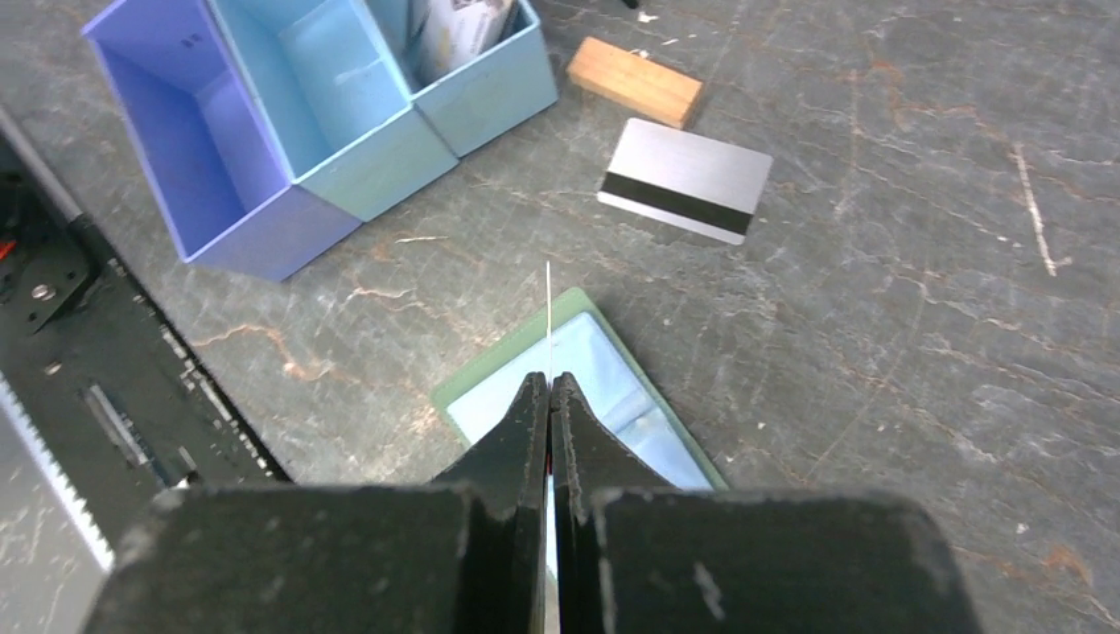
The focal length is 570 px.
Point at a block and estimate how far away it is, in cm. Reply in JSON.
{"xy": [635, 82], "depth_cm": 32.0}
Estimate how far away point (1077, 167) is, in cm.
28.0
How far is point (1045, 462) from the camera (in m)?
0.265
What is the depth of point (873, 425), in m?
0.283
